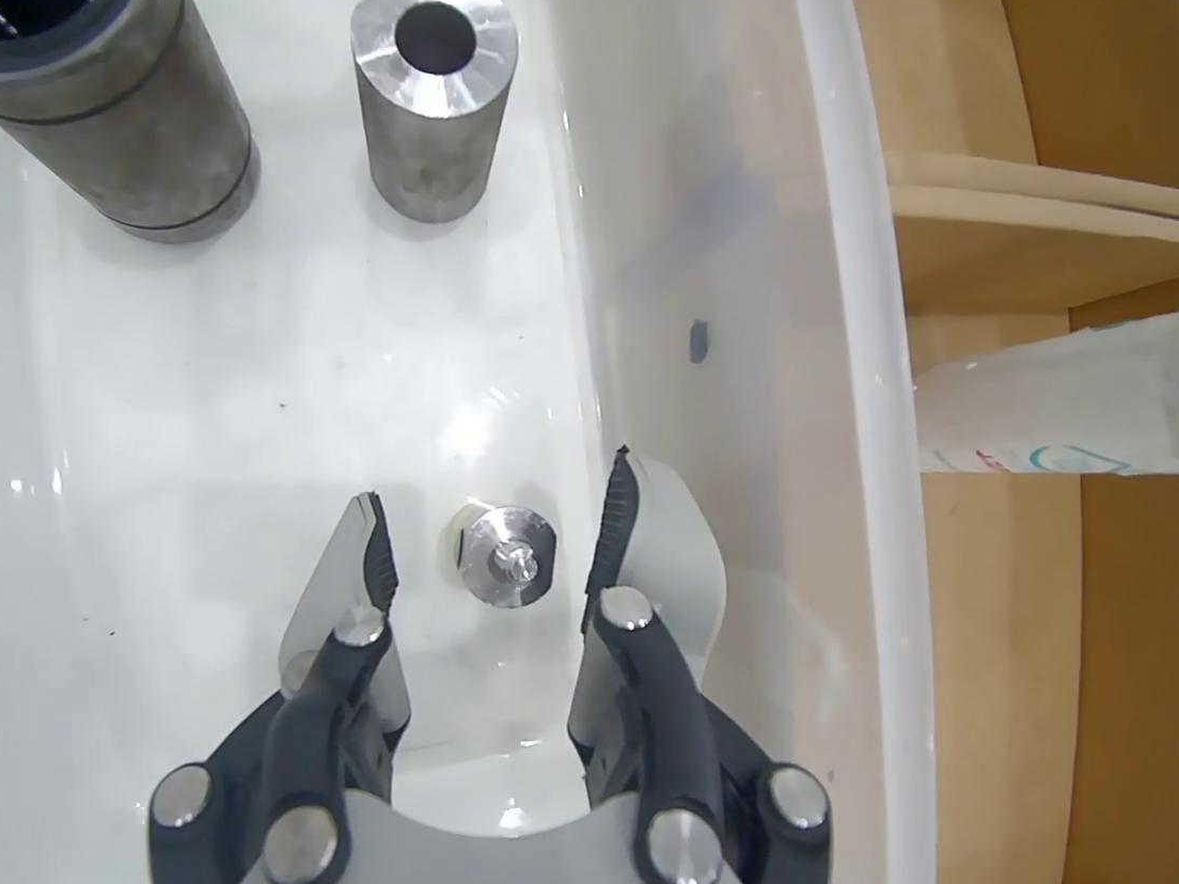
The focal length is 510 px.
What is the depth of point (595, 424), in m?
0.173
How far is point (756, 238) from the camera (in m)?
0.095
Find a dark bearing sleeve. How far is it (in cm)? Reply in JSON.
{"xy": [79, 93], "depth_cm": 8.9}
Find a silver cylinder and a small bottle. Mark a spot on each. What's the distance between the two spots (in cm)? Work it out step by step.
Silver cylinder: pixel (431, 85), depth: about 11.1 cm
Small bottle: pixel (1056, 407), depth: about 12.5 cm
Difference across the image: about 17.8 cm
Depth difference = 12.5 - 11.1 = 1.4 cm
Distance = sqrt(difference across the image^2 + depth difference^2) = sqrt(17.8^2 + 1.4^2) = 17.9 cm
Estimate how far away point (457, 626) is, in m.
0.169
